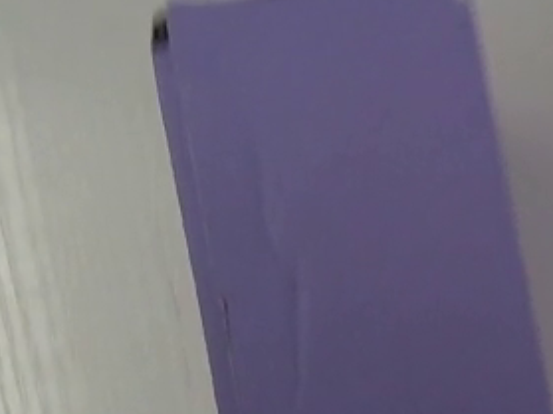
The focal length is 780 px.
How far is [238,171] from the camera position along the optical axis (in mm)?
105

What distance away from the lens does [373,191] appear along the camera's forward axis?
0.103m

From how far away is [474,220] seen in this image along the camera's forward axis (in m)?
0.102

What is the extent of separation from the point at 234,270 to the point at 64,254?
126 millimetres

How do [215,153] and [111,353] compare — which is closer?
[215,153]

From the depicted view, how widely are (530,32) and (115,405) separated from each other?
0.492 feet

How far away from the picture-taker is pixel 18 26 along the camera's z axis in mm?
229

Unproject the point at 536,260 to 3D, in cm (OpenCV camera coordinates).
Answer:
(6.9, 1.4, 19.9)

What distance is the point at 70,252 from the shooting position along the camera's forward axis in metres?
0.218

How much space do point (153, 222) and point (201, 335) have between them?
1.29 inches

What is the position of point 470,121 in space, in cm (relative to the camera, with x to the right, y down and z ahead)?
(2.6, -1.2, 10.4)

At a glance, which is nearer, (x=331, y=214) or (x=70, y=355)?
(x=331, y=214)

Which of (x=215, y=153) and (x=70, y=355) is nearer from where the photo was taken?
(x=215, y=153)

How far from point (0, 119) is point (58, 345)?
6.3 cm

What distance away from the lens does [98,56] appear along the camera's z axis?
0.224 metres

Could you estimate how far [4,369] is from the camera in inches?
8.50

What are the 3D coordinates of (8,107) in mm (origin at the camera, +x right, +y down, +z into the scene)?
(-70, -26, 226)

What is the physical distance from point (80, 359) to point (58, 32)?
0.291ft

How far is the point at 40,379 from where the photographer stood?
214mm

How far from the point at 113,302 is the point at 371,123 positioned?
128 millimetres

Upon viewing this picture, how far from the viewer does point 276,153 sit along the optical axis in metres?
0.105
